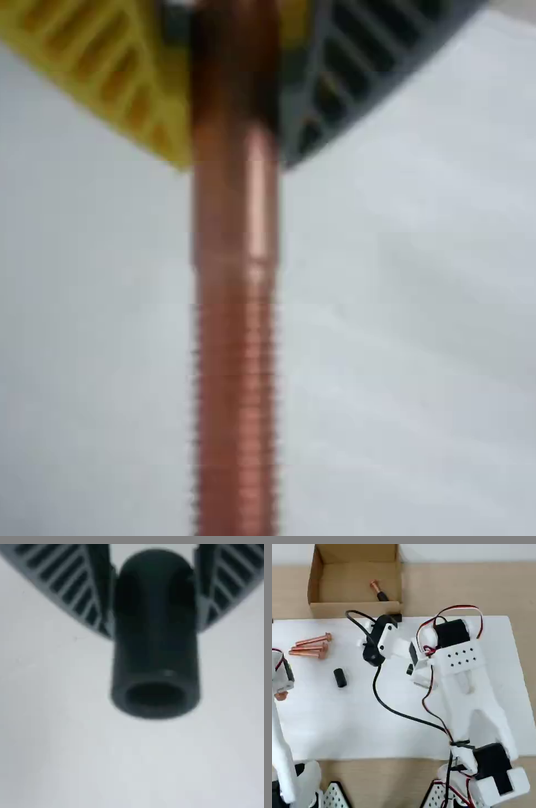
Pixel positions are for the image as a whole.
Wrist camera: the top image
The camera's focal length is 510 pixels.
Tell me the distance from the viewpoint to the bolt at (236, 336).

3.8 inches or so.

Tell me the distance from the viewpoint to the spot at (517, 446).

10.4 inches or so.

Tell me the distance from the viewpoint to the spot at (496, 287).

9.6 inches or so.

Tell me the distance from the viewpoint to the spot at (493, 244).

9.4 inches or so.

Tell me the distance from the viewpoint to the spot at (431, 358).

9.9 inches or so.

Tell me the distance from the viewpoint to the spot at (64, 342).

9.7 inches or so.

